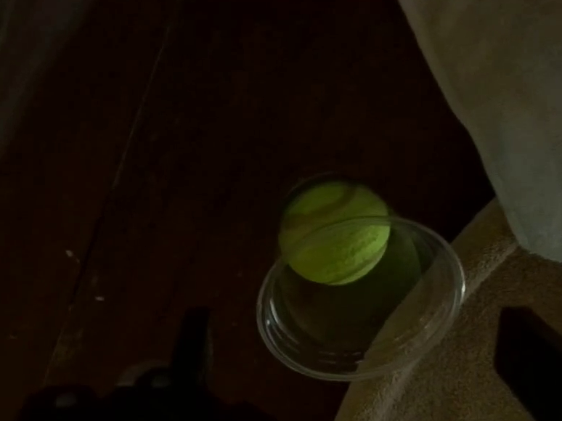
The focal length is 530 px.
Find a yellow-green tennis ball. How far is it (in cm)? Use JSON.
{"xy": [332, 260], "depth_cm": 27.6}
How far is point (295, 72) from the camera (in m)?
0.282
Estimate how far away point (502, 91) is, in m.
0.286
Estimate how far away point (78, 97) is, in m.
0.283
